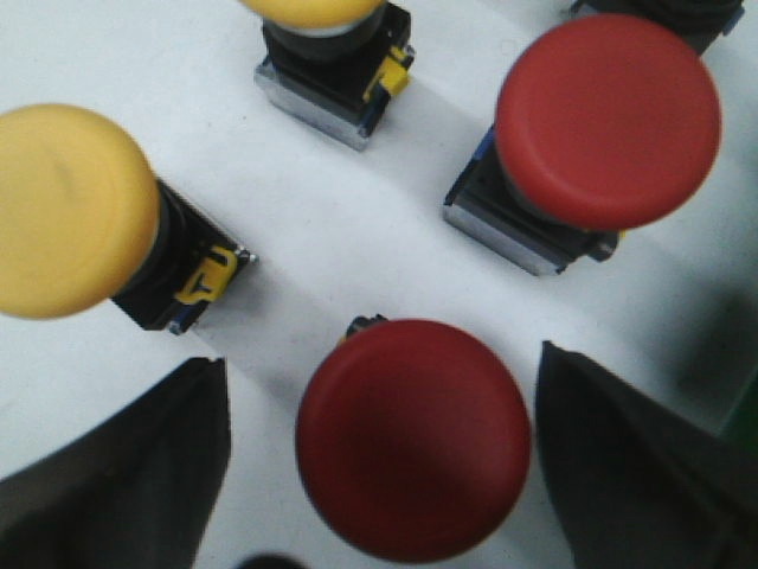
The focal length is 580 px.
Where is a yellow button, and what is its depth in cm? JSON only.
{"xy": [79, 204], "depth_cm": 9.8}
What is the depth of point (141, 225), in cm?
10.0
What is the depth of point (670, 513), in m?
0.07
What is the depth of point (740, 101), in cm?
17.8
